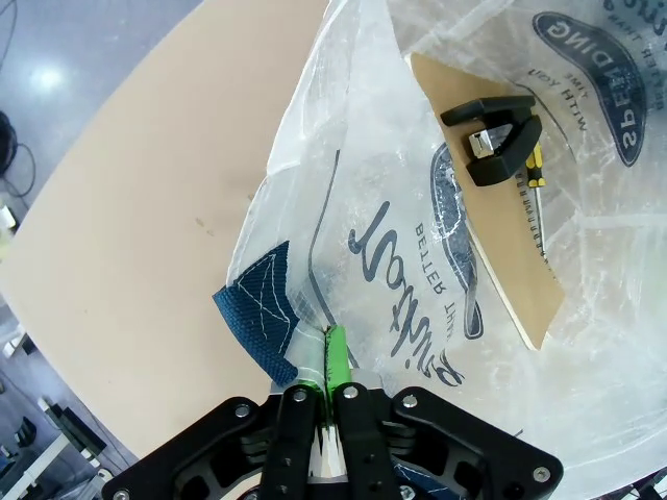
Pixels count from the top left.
- How far away from the viewer does the screwdriver at (534, 172) sit, in mm? Reply in plain English.
- 278 mm, roughly.
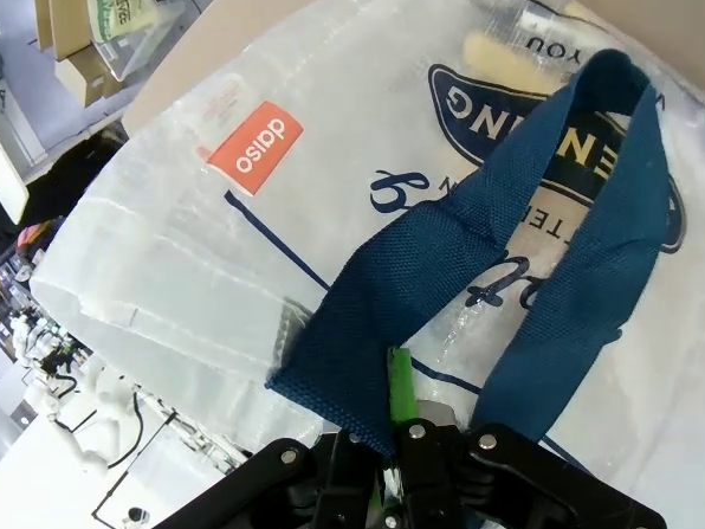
- How far away from the viewer does the spot at pixel (143, 90) sit, in mm? Reply in plain English.
- 483 mm, roughly.
